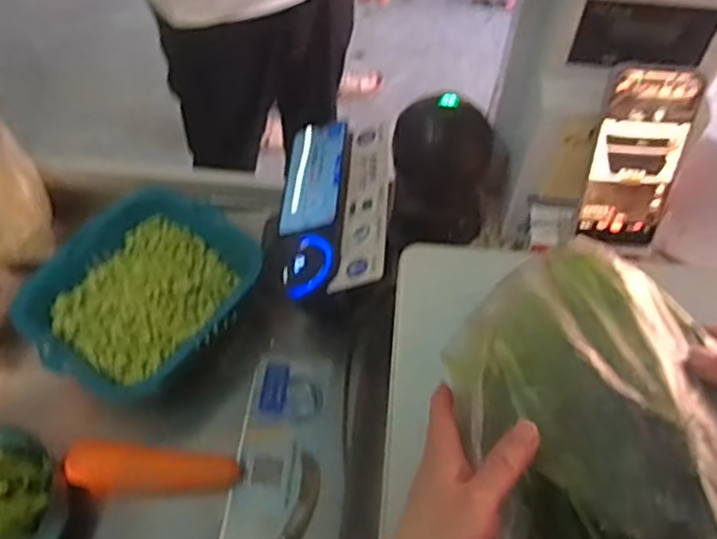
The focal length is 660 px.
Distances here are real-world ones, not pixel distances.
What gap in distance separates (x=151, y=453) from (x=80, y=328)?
0.172 metres

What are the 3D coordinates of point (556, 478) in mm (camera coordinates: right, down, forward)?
(119, 126, 389)

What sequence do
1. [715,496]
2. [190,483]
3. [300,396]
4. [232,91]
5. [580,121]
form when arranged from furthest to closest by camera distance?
[232,91]
[300,396]
[190,483]
[580,121]
[715,496]

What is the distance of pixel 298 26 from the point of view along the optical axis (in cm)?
112.8

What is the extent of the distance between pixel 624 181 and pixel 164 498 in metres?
0.522

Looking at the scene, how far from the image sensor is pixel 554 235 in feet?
1.957

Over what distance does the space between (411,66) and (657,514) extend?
90.77 inches

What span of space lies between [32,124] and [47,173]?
55.09 inches

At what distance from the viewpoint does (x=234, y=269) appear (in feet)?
2.606

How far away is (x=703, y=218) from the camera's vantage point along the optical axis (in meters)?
0.650

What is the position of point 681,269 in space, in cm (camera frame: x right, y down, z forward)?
(32.6, 0.0, 65.0)

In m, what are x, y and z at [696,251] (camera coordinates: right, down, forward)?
(0.357, -0.018, 0.680)

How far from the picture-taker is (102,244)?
815 millimetres

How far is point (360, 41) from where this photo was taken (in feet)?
7.898

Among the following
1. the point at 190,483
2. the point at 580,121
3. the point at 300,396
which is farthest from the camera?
the point at 300,396

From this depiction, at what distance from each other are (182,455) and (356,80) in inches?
71.20

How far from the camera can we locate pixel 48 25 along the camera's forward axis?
7.773 ft

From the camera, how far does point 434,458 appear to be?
0.380m

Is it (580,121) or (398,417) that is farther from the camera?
(580,121)

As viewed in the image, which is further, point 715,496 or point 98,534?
point 98,534

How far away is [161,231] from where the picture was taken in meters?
0.820

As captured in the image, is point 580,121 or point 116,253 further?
point 116,253

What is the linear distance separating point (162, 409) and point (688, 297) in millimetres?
567
